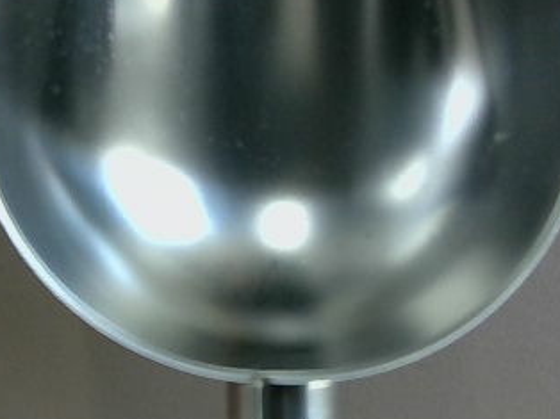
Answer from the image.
the spot at pixel (509, 280) camera distance	5.5 inches
the spot at pixel (473, 252) observed depth	5.7 inches
depth to the spot at pixel (261, 261)	5.5 inches
the spot at pixel (509, 280) / the spot at pixel (457, 193) distance	0.7 inches
the spot at pixel (473, 305) distance from the spot at pixel (377, 275)	0.6 inches
